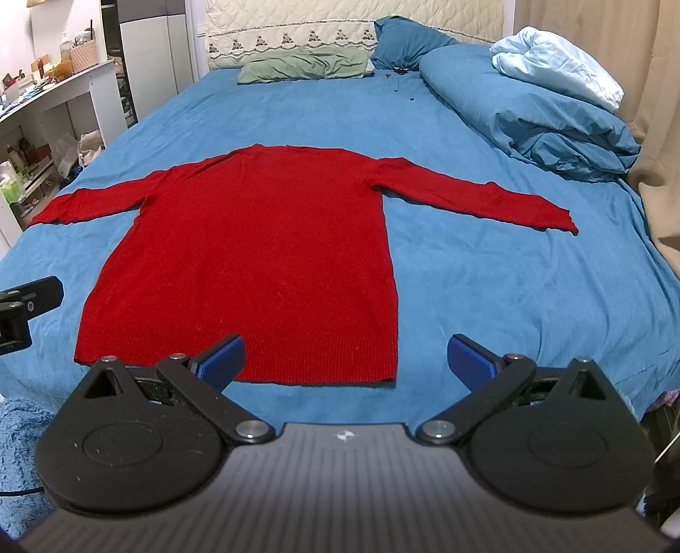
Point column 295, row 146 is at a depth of 719 millimetres.
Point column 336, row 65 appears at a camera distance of 1263 millimetres.
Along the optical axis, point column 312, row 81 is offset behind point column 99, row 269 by 866 millimetres.
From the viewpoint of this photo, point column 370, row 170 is 627 millimetres away.
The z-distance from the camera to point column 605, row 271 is 414 millimetres.
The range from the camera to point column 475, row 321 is 359 millimetres.
